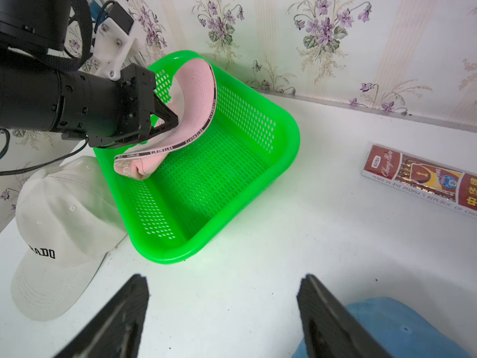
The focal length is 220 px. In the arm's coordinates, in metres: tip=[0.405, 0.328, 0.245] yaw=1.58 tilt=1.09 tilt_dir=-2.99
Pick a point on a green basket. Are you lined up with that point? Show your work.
Green basket: pixel (178, 207)
Going straight down, the gripper lands at: (267, 312)
Gap right in the image ≈ -0.140 m
Gap up in the image ≈ 0.149 m
Image right, in the arm's axes = (cos(yaw), sin(yaw)) = (cos(1.58), sin(1.58)) = (-0.009, 1.000)
Image up, in the arm's axes = (-sin(yaw), cos(yaw)) = (-1.000, -0.009)
Move = gap right * image right + gap up * image up = -0.140 * (-0.009, 1.000) + 0.149 * (-1.000, -0.009) = (-0.148, -0.141) m
Target = tip + move = (0.405, 0.328) + (-0.148, -0.141) = (0.257, 0.187) m
Length of the move = sqrt((-0.148)^2 + (-0.141)^2) = 0.204 m
Lined up (within 0.02 m)? 0.204 >= 0.02, so no
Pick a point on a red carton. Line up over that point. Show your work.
Red carton: pixel (466, 193)
Going straight down, the gripper lands at: (267, 312)
Gap right in the image ≈ 0.266 m
Gap up in the image ≈ 0.119 m
Image right, in the arm's axes = (cos(yaw), sin(yaw)) = (cos(1.58), sin(1.58)) = (-0.009, 1.000)
Image up, in the arm's axes = (-sin(yaw), cos(yaw)) = (-1.000, -0.009)
Move = gap right * image right + gap up * image up = 0.266 * (-0.009, 1.000) + 0.119 * (-1.000, -0.009) = (-0.121, 0.265) m
Target = tip + move = (0.405, 0.328) + (-0.121, 0.265) = (0.284, 0.593) m
Length of the move = sqrt((-0.121)^2 + 0.265^2) = 0.291 m
Lined up already (within 0.02 m)? 0.291 >= 0.02, so no
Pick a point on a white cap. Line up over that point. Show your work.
White cap: pixel (71, 227)
Going straight down, the gripper lands at: (267, 312)
Gap right in the image ≈ -0.275 m
Gap up in the image ≈ 0.099 m
Image right, in the arm's axes = (cos(yaw), sin(yaw)) = (cos(1.58), sin(1.58)) = (-0.009, 1.000)
Image up, in the arm's axes = (-sin(yaw), cos(yaw)) = (-1.000, -0.009)
Move = gap right * image right + gap up * image up = -0.275 * (-0.009, 1.000) + 0.099 * (-1.000, -0.009) = (-0.097, -0.276) m
Target = tip + move = (0.405, 0.328) + (-0.097, -0.276) = (0.308, 0.052) m
Length of the move = sqrt((-0.097)^2 + (-0.276)^2) = 0.293 m
Lined up already (within 0.02 m)? 0.293 >= 0.02, so no
